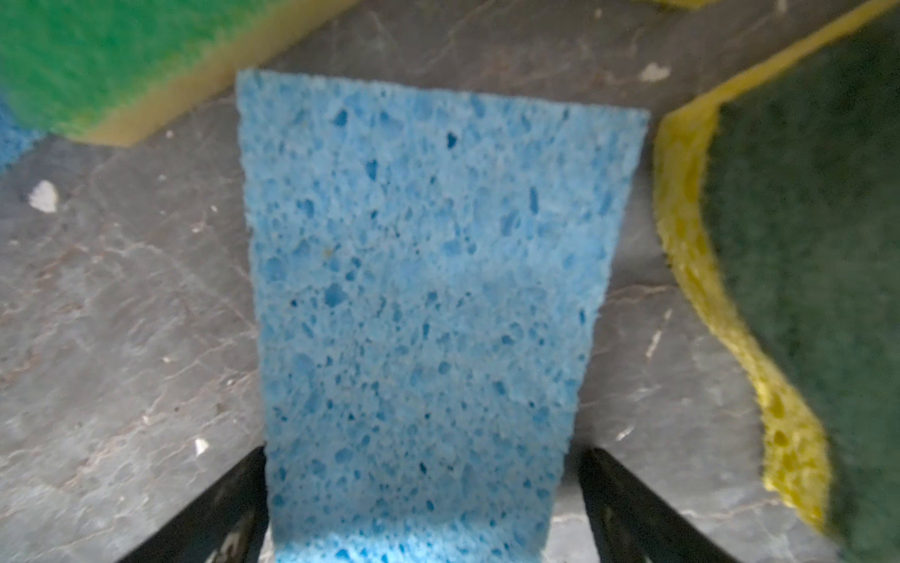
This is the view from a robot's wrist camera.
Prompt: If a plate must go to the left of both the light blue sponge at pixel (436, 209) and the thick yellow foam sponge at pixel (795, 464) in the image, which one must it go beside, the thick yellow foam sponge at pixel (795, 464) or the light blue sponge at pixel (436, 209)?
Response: the light blue sponge

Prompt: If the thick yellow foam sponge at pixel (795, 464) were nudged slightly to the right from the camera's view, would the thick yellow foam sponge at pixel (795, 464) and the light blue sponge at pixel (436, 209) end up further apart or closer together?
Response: further apart

